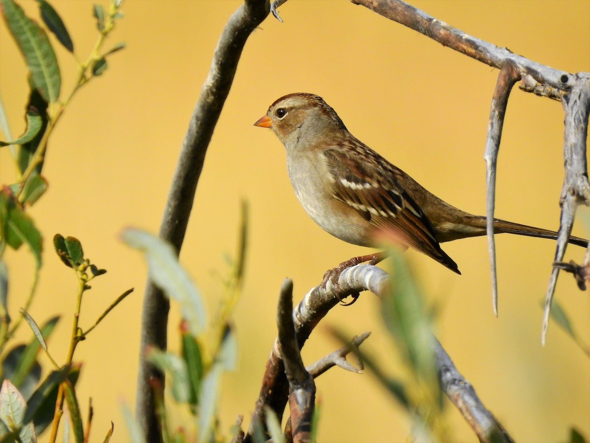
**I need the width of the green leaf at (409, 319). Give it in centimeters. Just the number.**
1.5

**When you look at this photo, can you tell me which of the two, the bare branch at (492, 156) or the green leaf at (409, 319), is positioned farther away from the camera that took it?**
bare branch

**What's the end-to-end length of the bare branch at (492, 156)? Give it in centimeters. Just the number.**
11.4

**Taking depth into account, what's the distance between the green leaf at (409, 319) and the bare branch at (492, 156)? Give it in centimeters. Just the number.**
11.3

